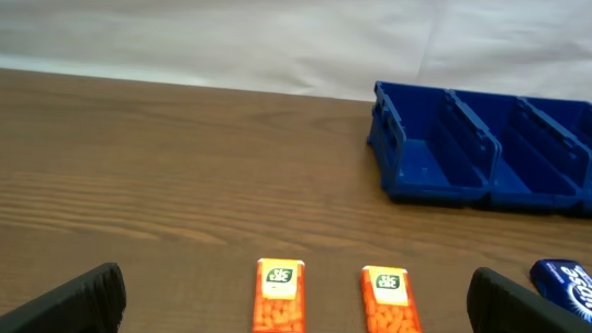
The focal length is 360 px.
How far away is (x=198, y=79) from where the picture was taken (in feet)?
1.891

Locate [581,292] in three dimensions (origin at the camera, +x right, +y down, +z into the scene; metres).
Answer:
(0.223, 0.099, 0.283)

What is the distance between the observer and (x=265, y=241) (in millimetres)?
326

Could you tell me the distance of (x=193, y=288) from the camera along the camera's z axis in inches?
10.95

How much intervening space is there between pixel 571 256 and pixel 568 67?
37.1cm

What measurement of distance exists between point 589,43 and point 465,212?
396 millimetres

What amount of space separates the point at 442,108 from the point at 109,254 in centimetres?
41.0

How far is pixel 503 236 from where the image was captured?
0.361 meters

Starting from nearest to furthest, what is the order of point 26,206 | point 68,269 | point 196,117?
point 68,269
point 26,206
point 196,117

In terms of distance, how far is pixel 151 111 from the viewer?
508 mm

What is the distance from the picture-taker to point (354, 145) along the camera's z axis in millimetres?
484

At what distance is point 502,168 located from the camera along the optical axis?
1.514ft

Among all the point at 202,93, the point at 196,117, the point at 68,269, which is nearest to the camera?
the point at 68,269

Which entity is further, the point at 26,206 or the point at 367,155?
the point at 367,155

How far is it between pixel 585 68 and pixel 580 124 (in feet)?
0.537

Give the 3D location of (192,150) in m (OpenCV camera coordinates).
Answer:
(-0.128, -0.021, 0.438)

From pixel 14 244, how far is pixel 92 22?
37.1cm

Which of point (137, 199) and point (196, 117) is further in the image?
point (196, 117)

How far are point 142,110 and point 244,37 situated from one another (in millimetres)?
187

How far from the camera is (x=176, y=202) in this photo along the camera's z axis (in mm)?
357

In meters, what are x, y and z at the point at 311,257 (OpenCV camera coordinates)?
(0.013, 0.080, 0.316)

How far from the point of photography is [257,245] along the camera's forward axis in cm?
32.1
